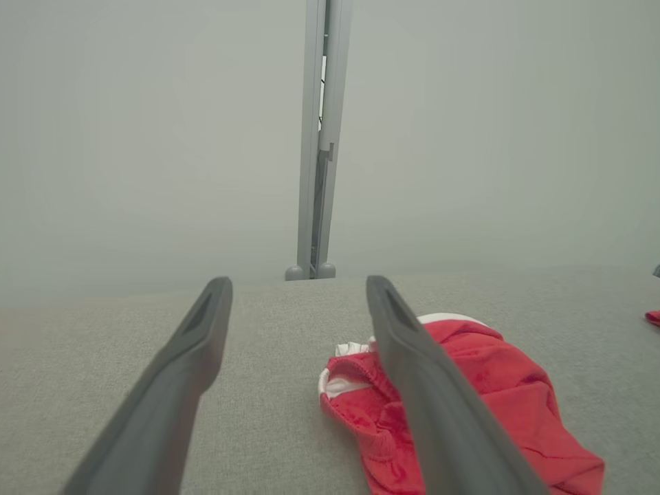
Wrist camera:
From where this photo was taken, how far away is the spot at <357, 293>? 43.4 cm.
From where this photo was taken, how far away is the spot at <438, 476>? 6.2 cm.
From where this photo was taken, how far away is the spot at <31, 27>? 47.3 cm.
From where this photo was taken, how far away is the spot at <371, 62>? 62.9 cm.
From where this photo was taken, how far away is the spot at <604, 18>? 68.8 cm.
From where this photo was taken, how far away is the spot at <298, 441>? 23.2 cm.
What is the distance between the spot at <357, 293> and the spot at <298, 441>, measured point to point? 22.4 cm.
